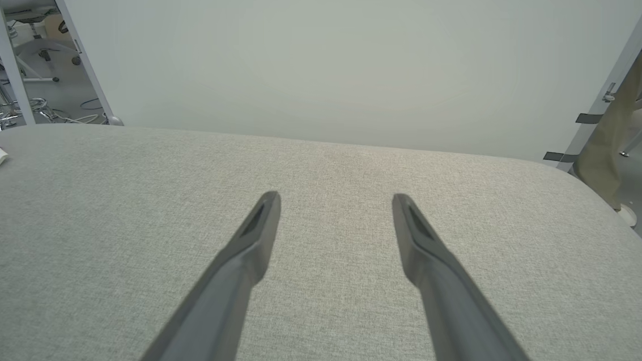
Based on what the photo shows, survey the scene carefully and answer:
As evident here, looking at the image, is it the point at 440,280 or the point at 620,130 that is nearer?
the point at 440,280

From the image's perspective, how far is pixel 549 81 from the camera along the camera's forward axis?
1.654ft

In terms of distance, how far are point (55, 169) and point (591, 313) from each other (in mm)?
635

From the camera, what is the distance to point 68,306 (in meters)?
0.224

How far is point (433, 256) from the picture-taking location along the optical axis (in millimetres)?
76

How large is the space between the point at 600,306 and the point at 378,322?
20.4cm

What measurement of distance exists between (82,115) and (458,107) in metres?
1.769

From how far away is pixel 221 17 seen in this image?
569 millimetres

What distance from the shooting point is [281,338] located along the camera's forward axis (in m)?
0.209

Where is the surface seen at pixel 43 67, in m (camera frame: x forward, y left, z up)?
(2.072, 2.157, 0.882)

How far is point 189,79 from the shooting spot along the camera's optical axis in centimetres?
67.9

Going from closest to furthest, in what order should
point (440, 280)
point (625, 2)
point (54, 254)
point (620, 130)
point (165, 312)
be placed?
point (440, 280), point (165, 312), point (54, 254), point (625, 2), point (620, 130)

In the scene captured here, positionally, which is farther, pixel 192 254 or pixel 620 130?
pixel 620 130

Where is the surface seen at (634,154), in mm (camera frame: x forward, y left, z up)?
(1255, -1530, 126)

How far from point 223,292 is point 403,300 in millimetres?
202

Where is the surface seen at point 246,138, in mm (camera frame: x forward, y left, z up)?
(478, 128, 72)

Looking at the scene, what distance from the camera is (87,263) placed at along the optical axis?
256mm

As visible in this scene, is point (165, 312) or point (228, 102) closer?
point (165, 312)

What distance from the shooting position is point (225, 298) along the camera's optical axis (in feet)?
0.224

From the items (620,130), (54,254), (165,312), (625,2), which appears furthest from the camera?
(620,130)

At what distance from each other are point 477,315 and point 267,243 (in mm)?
61

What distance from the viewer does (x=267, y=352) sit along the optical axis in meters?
0.201

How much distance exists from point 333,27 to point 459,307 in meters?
0.572
